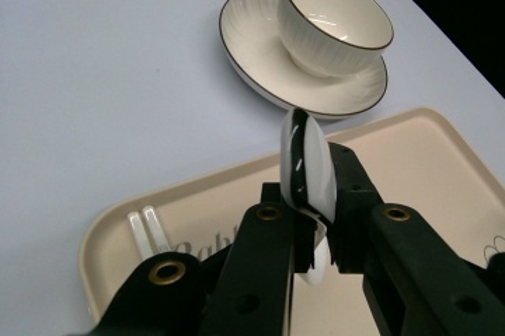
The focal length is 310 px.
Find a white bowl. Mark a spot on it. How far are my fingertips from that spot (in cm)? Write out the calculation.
Where the fingertips would meet: pixel (321, 173), depth ≈ 11.2 cm
White bowl: pixel (341, 46), depth ≈ 26.0 cm
Forward = object depth - fingertip depth = 26.0 - 11.2 = 14.8 cm
Right of the fingertips ≈ 3.0 cm
Down from the fingertips ≈ -10.6 cm
Straight-line distance = √(forward² + right² + down²) = √(14.8² + 3.0² + (-10.6)²) = 18.4 cm
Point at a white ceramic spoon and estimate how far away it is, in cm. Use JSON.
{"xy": [307, 178], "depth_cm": 7.8}
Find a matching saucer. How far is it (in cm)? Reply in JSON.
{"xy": [334, 98], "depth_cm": 31.7}
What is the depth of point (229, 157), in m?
0.25
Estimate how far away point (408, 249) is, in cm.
6.3
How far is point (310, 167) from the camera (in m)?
0.08
